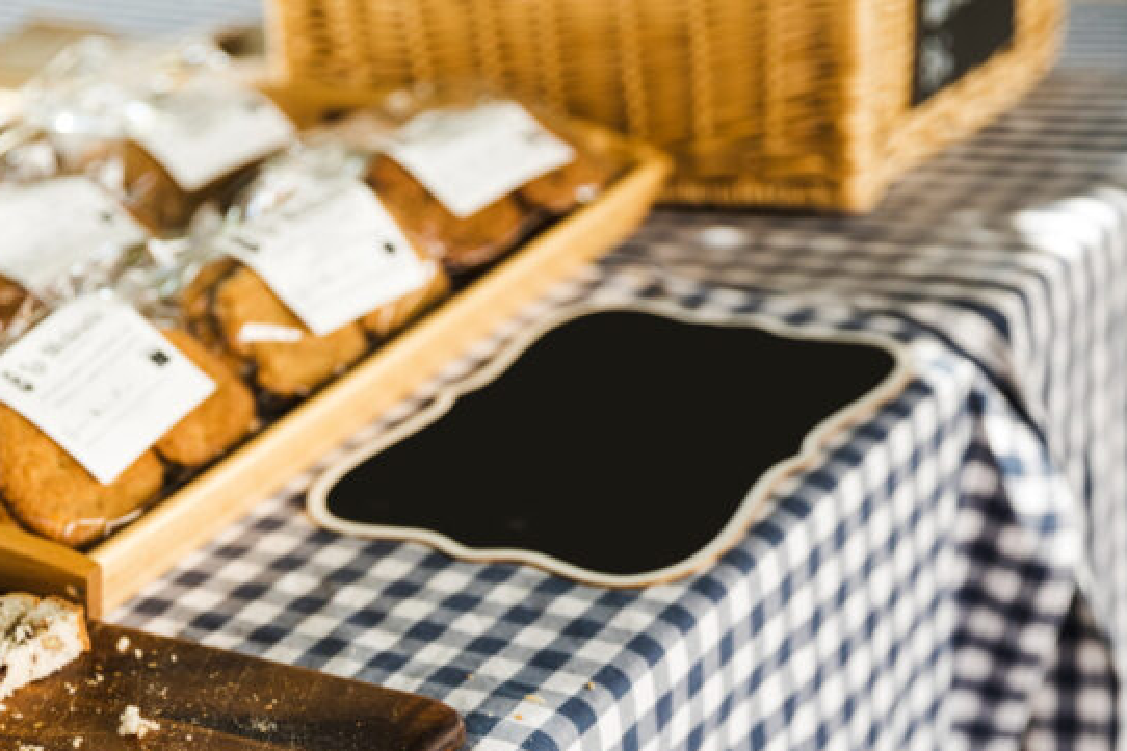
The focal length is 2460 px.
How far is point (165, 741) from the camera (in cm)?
88.3
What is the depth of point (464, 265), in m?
1.210
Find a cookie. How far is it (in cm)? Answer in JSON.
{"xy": [57, 479], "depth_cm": 99.2}
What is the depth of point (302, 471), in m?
1.106
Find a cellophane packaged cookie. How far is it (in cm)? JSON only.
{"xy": [61, 423], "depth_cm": 100.5}
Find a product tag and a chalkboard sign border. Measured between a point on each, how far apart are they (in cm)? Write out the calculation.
Product tag: at (98, 381), depth ≈ 102.7 cm
Chalkboard sign border: at (579, 571), depth ≈ 99.9 cm
Difference in the image plane ≈ 21.4 cm
Depth difference = 102.7 - 99.9 = 2.8 cm
Total distance = sqrt(difference in the image plane^2 + depth difference^2) = sqrt(21.4^2 + 2.8^2) = 21.6 cm
